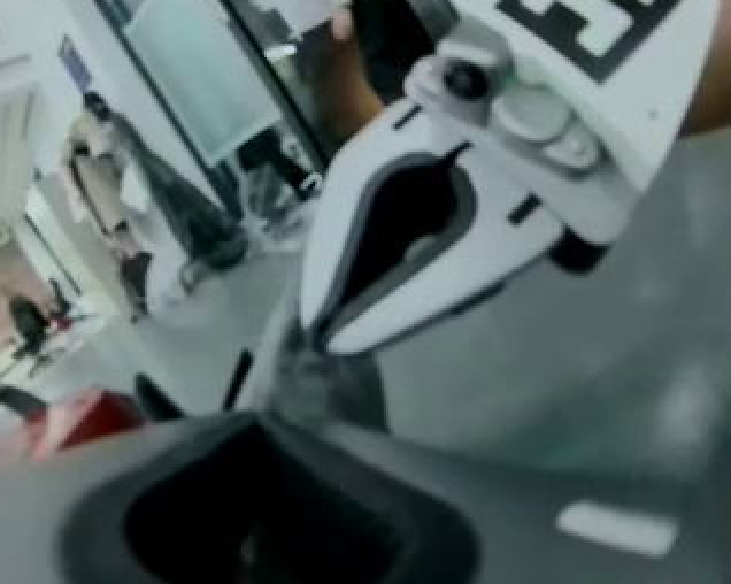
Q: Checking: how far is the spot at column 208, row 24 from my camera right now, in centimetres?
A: 145.8 centimeters
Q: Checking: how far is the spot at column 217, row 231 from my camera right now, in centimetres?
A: 190.1 centimeters
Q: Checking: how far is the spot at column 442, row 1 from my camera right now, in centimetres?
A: 116.4 centimeters
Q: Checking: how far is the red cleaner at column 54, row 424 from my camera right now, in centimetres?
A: 12.4 centimeters
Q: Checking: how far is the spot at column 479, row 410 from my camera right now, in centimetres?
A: 51.3 centimeters
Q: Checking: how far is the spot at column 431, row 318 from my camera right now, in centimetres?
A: 12.7 centimeters
